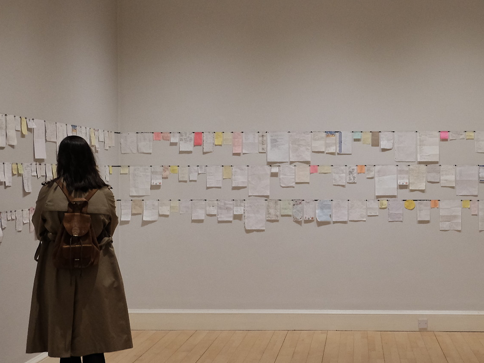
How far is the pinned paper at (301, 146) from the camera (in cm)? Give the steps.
Endpoints: (300, 131), (300, 161)
True size: about 29.2 cm
Size in pixels = 161 - 131 = 30 px
Focal length: about 770 px
Depth = focal length * true size / size in pixels = 770 * 29.2 / 30 = 749.5 cm
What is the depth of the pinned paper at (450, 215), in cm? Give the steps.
Endpoints: (450, 199), (450, 230)
True size: about 29.4 cm
Size in pixels = 230 - 199 = 31 px
Depth = focal length * true size / size in pixels = 770 * 29.4 / 31 = 730.3 cm
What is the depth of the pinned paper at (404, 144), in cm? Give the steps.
Endpoints: (405, 130), (405, 162)
True size: about 30.3 cm
Size in pixels = 162 - 130 = 32 px
Depth = focal length * true size / size in pixels = 770 * 30.3 / 32 = 729.1 cm
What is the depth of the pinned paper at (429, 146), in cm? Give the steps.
Endpoints: (428, 131), (428, 162)
True size: about 30.2 cm
Size in pixels = 162 - 131 = 31 px
Depth = focal length * true size / size in pixels = 770 * 30.2 / 31 = 750.1 cm
